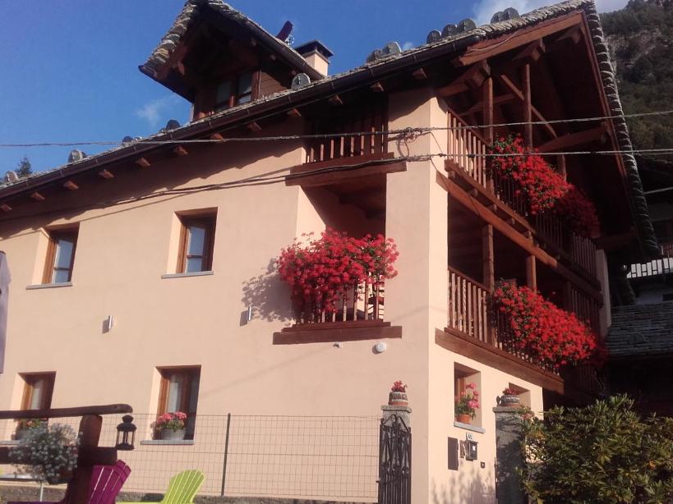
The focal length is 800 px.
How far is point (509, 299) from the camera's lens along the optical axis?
485 inches

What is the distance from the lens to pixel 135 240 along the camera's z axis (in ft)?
43.7

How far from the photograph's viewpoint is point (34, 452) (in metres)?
6.82

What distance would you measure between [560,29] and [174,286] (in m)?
7.62

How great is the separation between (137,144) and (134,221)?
1438 millimetres

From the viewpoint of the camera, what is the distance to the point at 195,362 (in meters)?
11.9

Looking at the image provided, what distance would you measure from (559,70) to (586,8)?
5.95ft

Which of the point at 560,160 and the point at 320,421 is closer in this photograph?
the point at 320,421

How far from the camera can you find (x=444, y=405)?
10.4 meters

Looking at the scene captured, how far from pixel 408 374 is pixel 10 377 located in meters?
7.13

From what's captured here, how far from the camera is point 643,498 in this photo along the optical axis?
8.10 meters

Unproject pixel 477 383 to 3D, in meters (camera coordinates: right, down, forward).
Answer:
(2.05, 1.91, 11.57)

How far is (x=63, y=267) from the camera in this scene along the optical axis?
46.5ft

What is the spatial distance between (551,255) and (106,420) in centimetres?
843

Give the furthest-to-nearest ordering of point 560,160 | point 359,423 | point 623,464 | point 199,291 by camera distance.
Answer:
point 560,160 > point 199,291 > point 359,423 > point 623,464

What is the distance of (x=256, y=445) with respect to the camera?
1095 centimetres

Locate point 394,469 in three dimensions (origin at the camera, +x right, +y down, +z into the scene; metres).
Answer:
(0.67, 2.49, 9.14)

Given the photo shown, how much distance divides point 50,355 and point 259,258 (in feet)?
13.4

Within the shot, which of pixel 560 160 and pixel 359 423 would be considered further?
pixel 560 160

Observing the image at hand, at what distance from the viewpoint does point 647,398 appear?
52.5 feet

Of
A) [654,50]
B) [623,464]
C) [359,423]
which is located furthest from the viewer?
[654,50]

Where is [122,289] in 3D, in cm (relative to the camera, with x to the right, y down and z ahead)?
(-349, 61, 1305)

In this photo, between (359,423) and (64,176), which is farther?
(64,176)
